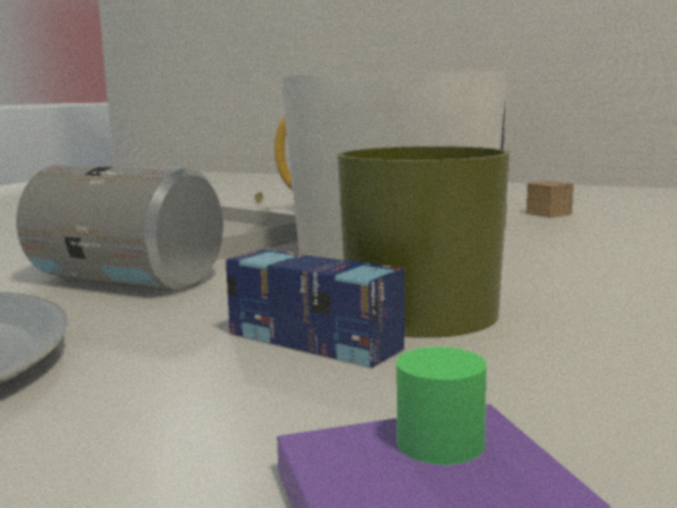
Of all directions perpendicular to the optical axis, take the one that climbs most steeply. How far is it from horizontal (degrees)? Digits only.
77
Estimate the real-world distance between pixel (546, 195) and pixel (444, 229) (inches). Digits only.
13.9
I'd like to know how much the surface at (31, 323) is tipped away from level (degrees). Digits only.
26
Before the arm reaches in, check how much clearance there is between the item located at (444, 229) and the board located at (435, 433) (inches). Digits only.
4.0
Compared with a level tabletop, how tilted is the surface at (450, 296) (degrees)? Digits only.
88
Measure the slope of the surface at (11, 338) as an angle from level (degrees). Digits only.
0
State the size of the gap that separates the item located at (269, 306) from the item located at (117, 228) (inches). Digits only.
2.8
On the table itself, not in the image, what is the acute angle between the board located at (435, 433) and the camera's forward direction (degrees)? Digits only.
16
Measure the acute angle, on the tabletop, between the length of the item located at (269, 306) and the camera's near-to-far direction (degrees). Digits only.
54
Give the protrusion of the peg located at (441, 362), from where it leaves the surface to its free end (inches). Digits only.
1.0
